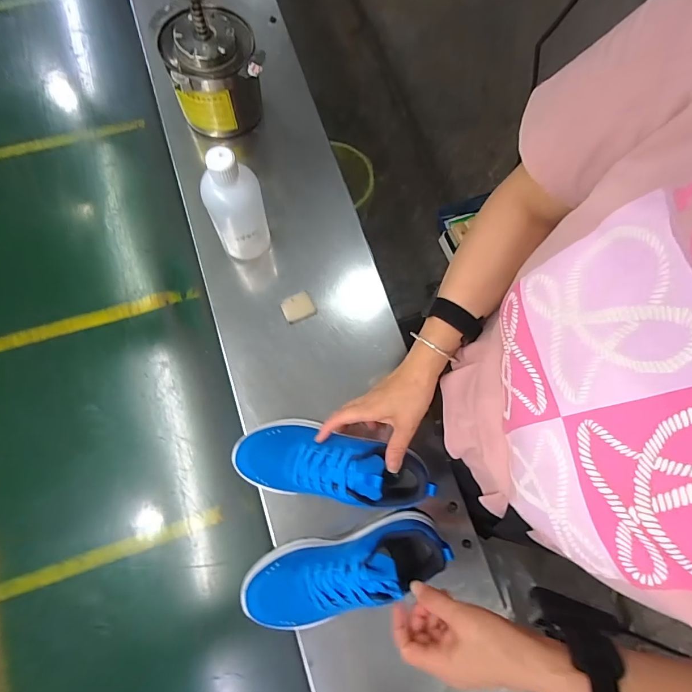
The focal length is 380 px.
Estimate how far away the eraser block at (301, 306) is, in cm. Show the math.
Edges: (283, 315), (313, 301)
Physical span parallel to the image plane: about 5.0 cm
Span in pixels = sqrt((313 - 283)^2 + (315 - 301)^2) = 33 px
Depth = focal length * physical span / span in pixels = 380 * 5.0 / 33 = 57.6 cm
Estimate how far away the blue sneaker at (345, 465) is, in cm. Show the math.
Edges: (232, 450), (435, 486)
Physical span parallel to the image plane: about 26.0 cm
Span in pixels = sqrt((435 - 232)^2 + (486 - 450)^2) = 206 px
Depth = focal length * physical span / span in pixels = 380 * 26.0 / 206 = 48.0 cm
